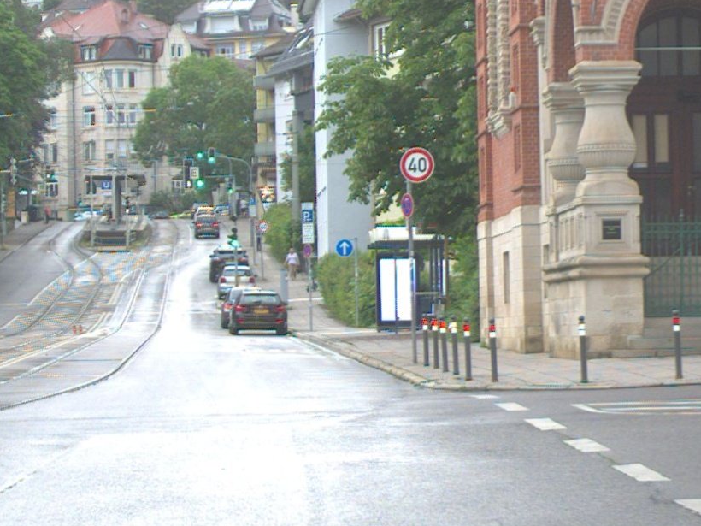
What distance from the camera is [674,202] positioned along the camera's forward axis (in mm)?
49227

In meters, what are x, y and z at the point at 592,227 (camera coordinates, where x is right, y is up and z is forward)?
(3.93, 0.58, 47.49)

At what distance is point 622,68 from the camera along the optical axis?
44.9 metres

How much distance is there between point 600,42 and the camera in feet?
159

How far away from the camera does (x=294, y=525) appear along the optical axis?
1797 centimetres

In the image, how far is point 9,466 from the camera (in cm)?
2279

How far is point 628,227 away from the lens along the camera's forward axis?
147 feet

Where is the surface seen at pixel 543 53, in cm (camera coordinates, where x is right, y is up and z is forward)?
(356, 385, 5427)

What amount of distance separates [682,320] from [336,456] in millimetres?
22083

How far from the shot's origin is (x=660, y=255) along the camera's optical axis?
44810mm

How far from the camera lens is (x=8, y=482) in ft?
68.5

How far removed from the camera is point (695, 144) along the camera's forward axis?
162 feet

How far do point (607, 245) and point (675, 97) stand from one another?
17.0 feet

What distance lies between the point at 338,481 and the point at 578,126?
3252 centimetres

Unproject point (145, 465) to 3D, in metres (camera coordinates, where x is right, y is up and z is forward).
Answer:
(-1.58, -1.55, 22.59)
